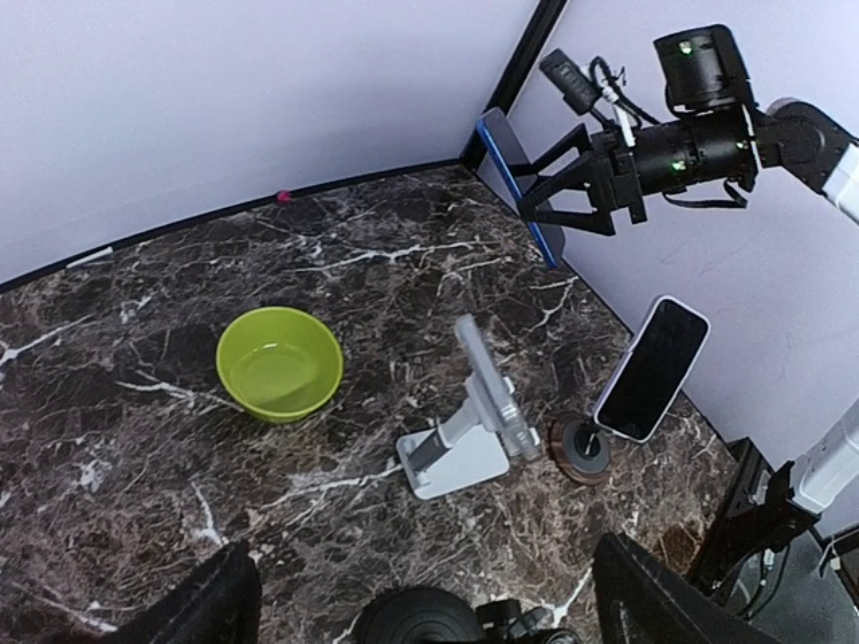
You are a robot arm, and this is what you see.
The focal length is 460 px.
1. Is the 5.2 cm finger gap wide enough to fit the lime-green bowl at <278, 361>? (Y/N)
N
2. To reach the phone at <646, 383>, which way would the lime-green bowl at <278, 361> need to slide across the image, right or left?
right
